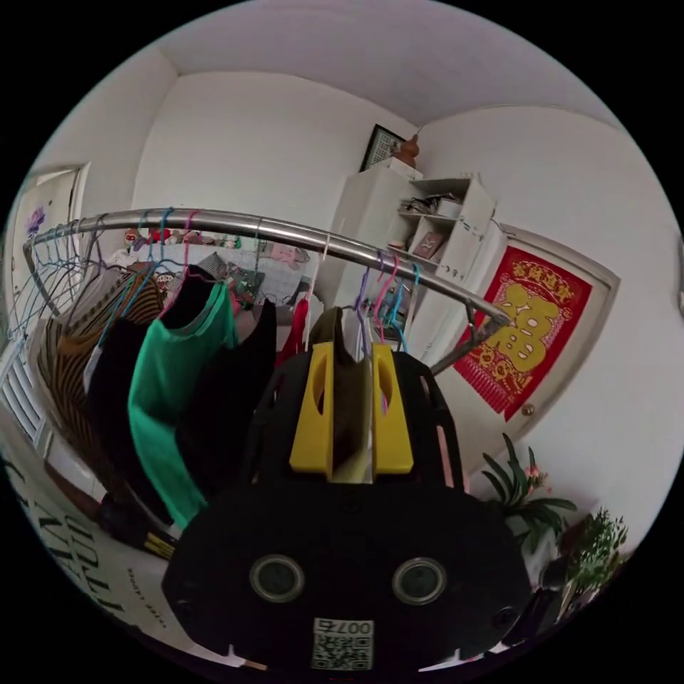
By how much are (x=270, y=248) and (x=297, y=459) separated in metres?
2.217

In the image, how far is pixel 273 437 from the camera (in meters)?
0.067

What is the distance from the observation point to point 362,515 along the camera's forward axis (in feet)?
0.135

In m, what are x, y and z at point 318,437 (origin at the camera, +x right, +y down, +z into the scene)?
(-0.009, 0.032, 0.068)

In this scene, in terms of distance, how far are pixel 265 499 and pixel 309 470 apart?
0.018 metres

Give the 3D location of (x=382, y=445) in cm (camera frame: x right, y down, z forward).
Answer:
(1.3, 3.4, 6.4)

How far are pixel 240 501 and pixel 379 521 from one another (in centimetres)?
3.9

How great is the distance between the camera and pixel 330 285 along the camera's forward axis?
1947mm

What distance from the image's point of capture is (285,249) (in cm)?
190.4

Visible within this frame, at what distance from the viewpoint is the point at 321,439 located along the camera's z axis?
6.6 cm

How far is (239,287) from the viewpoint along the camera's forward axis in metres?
1.826

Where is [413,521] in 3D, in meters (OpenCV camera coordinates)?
(0.018, 0.045, 0.038)

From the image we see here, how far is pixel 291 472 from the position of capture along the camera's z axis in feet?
0.191

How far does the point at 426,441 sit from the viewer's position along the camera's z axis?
64 mm

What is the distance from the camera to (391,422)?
0.234 feet
